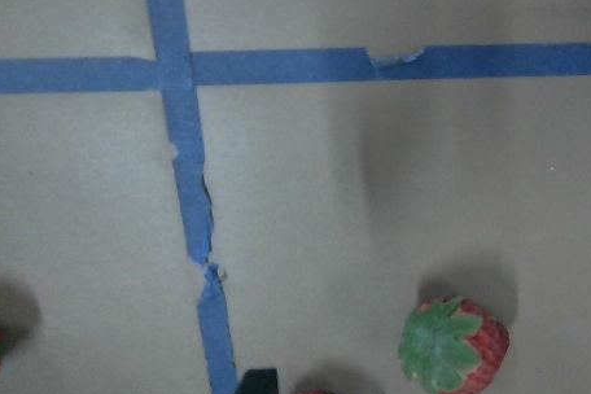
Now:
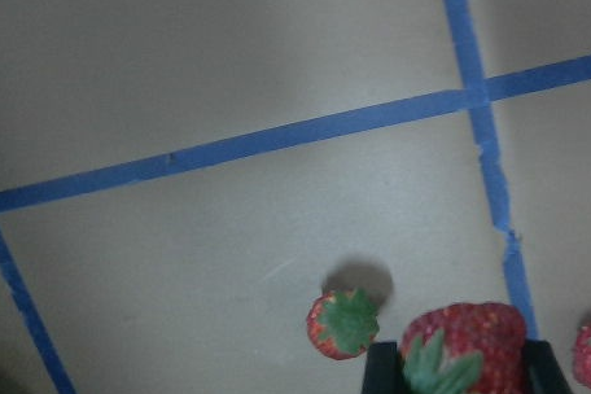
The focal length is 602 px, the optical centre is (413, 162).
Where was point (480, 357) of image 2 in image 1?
out of view
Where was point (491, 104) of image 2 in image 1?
[196, 89]
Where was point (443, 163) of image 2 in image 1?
[120, 160]
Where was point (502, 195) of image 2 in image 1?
[203, 216]
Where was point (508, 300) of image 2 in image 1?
[202, 351]
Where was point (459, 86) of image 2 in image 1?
[149, 54]
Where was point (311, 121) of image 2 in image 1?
out of view
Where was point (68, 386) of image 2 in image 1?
out of view
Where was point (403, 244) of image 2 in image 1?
[55, 261]
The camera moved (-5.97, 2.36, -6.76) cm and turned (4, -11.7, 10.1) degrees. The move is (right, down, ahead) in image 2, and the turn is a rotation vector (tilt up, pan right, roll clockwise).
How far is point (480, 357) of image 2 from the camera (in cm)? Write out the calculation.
In image 1: out of view, so can't triangulate
Depth by eye ≈ 13.6 cm
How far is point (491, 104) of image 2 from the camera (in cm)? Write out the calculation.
In image 1: (196, 89)
Lens distortion: small
Corrected for the turn = (196, 89) rotated by (-4, 11.7, -10.1) degrees = (322, 160)
Parallax in x = 322 − 491 = -169 px
Pixels from centre = 322 − 413 = -91 px
Depth = (focal length × move right − pixels from centre × move ahead) / parallax = (602 × (-5.97) − (-91) × (-6.76)) / (-169) = (-3593.94 − 615.16) / (-169) = -4209.1 / (-169) = 24.9 cm
